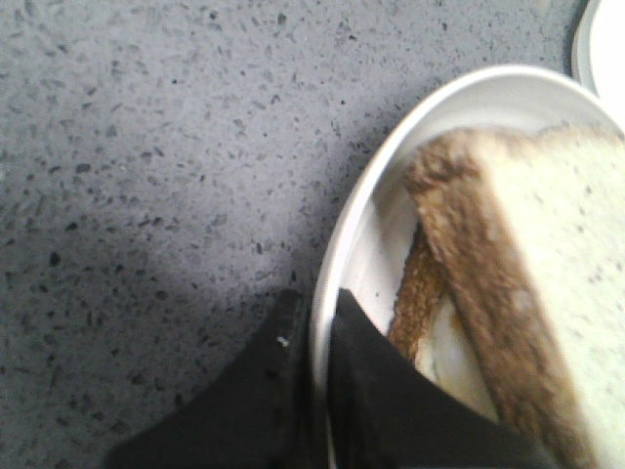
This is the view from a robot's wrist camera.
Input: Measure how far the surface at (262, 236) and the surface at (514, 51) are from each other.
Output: about 5.5 inches
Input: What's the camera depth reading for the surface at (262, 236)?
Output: about 4.9 inches
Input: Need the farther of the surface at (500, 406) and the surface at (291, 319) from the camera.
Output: the surface at (500, 406)
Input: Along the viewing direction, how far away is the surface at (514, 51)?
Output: about 7.8 inches
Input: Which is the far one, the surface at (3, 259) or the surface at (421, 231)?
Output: the surface at (421, 231)
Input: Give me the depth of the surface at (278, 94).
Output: about 5.1 inches
